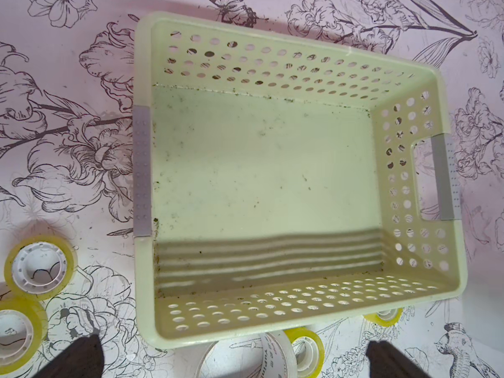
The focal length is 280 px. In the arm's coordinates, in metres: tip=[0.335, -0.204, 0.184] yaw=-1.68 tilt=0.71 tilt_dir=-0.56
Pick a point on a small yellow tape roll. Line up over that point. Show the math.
Small yellow tape roll: at (6, 333)
Where the gripper would land: (167, 285)
Offset right in the picture ≈ -0.120 m
Offset up in the picture ≈ -0.028 m
Picture right, in the arm's axes = (cos(yaw), sin(yaw)) = (cos(-1.68), sin(-1.68)) = (-0.109, -0.994)
Picture up, in the arm's axes = (-sin(yaw), cos(yaw)) = (0.994, -0.109)
Move = offset right × picture right + offset up × picture up = -0.120 × (-0.109, -0.994) + (-0.028) × (0.994, -0.109) = (-0.015, 0.122) m
Target = tip + move = (0.335, -0.204) + (-0.015, 0.122) = (0.320, -0.082) m
Distance to move = √((-0.015)² + 0.122²) = 0.123 m
Already lined up (within 0.02 m)? 0.123 ≥ 0.02, so no
